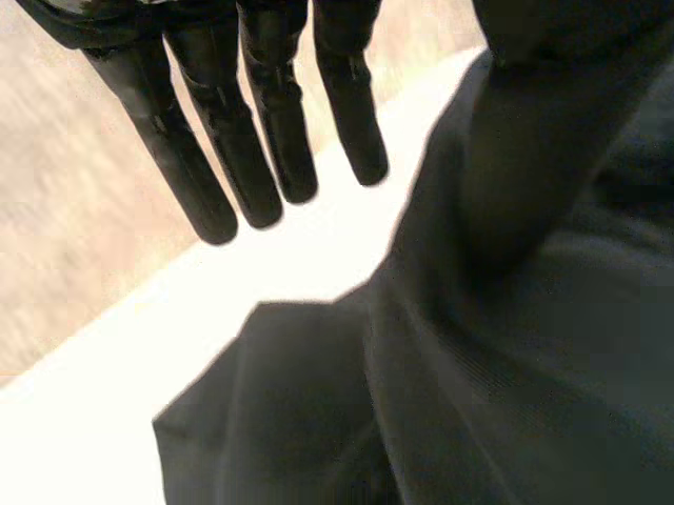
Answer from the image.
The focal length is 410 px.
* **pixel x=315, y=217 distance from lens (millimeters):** 578
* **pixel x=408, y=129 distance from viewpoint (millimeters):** 671
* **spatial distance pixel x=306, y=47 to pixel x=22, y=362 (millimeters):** 643
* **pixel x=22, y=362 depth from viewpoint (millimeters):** 559
